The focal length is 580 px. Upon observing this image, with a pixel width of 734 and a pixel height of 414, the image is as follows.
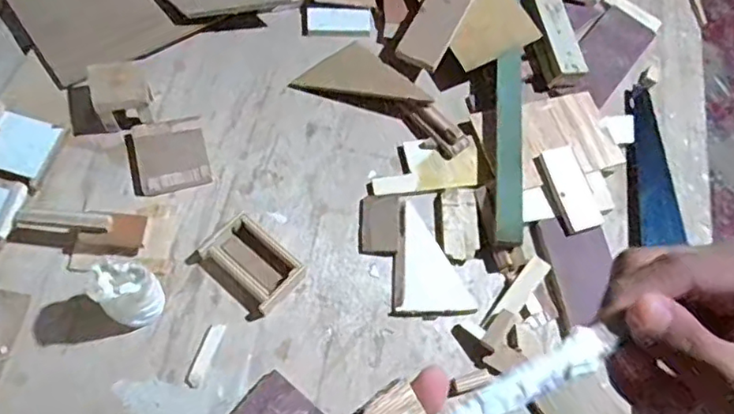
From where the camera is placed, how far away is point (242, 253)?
76.5cm

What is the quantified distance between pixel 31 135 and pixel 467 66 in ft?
2.008

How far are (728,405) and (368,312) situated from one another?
0.555 meters

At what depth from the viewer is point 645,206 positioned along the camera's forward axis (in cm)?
85.5

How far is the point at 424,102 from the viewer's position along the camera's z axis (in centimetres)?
86.1

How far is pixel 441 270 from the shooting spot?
0.789 meters

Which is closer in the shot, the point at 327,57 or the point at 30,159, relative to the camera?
the point at 30,159

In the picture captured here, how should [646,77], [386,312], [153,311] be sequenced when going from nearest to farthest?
[153,311] → [386,312] → [646,77]

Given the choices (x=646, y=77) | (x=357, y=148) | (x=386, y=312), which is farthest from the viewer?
(x=646, y=77)

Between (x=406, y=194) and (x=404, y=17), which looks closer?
(x=406, y=194)

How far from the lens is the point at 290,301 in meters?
0.756

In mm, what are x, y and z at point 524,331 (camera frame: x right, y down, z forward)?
(206, 162, 764)

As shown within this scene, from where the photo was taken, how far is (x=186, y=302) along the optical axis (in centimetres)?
73.9

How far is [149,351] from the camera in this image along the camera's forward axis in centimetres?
70.8

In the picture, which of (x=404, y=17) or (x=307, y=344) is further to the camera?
(x=404, y=17)

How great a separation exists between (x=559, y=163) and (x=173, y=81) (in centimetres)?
58.2

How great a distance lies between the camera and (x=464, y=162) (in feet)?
2.788

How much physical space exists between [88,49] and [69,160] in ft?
0.623

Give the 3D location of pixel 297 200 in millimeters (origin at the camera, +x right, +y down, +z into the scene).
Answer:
(-97, -9, 817)

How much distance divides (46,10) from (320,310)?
581mm

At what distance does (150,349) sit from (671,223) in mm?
739

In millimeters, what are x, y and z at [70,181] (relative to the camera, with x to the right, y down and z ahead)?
(-396, -34, 782)

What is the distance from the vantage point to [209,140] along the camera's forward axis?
833 millimetres
